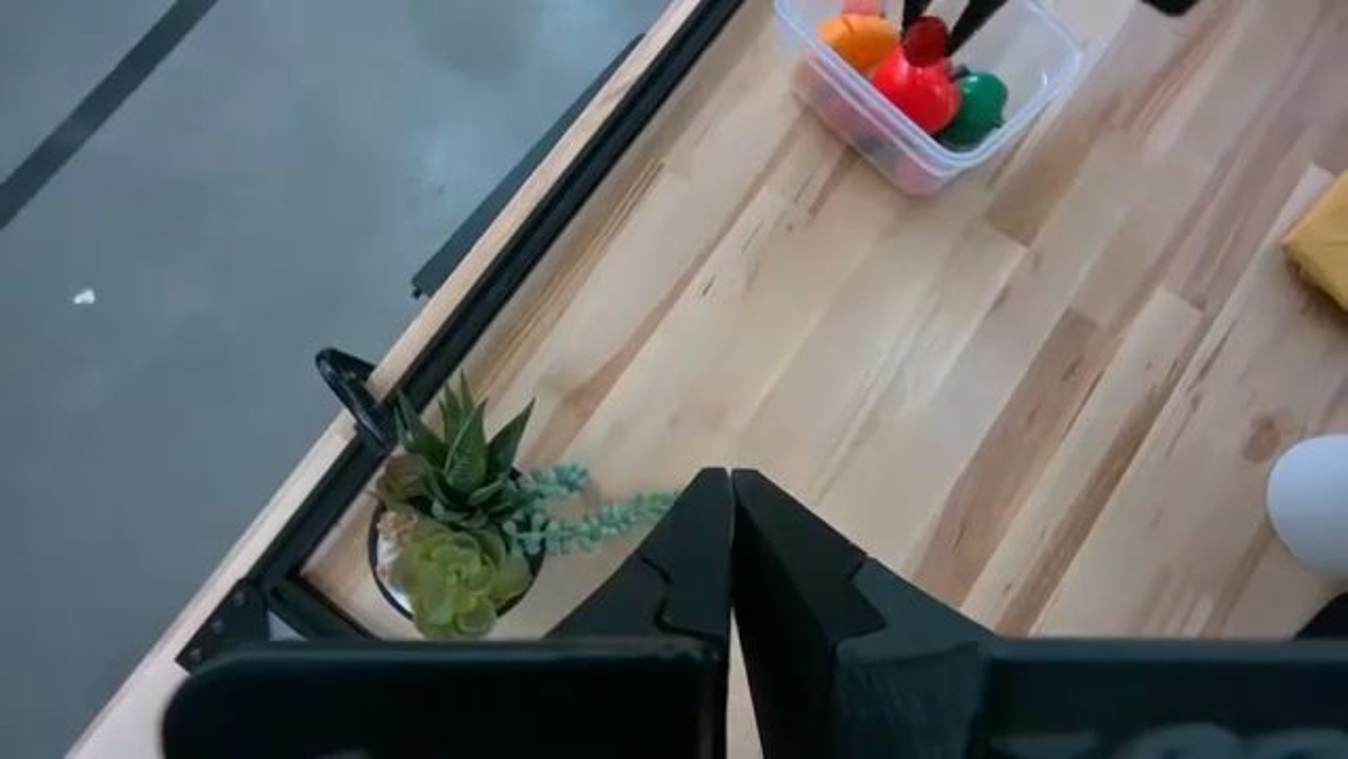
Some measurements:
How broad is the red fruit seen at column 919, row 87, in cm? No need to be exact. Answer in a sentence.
A grasp on the red fruit seen at column 919, row 87 requires a jaw opening of about 4 centimetres.

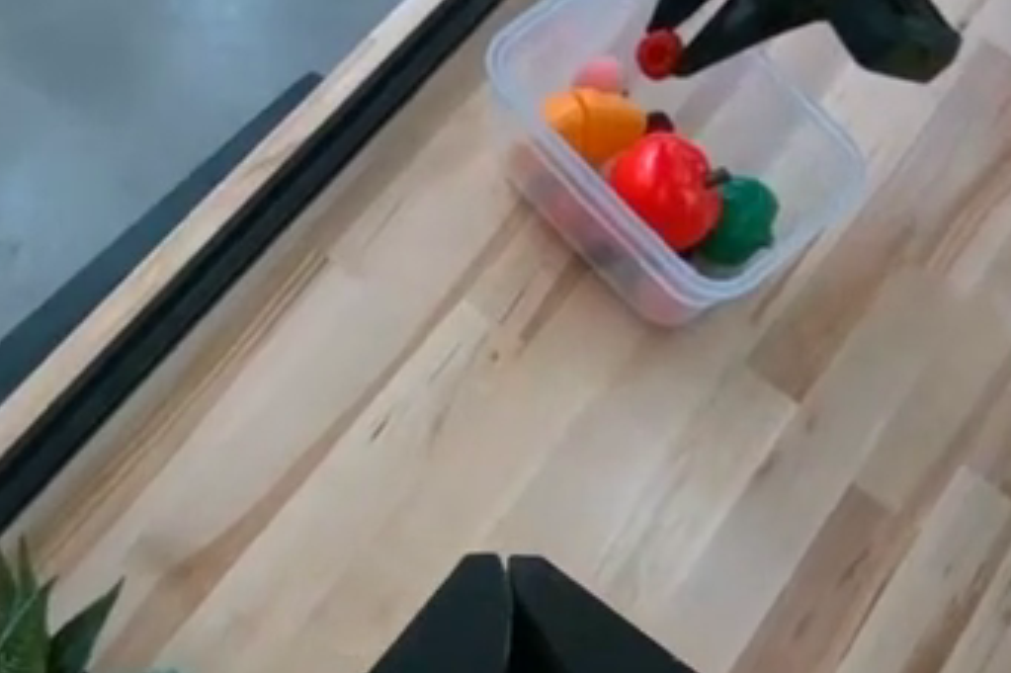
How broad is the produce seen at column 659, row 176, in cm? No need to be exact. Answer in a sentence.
A grasp on the produce seen at column 659, row 176 requires a jaw opening of about 6 centimetres.

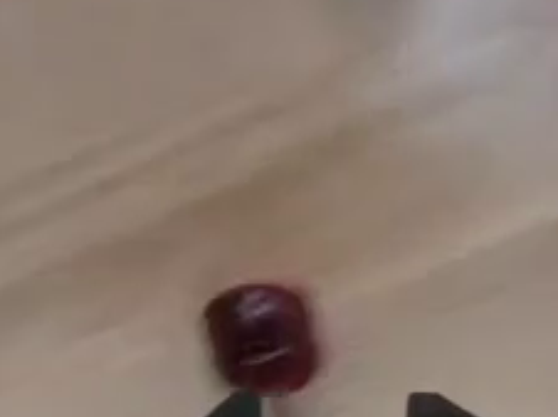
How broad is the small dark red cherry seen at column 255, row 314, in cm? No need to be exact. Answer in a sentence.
A grasp on the small dark red cherry seen at column 255, row 314 requires a jaw opening of about 2 centimetres.

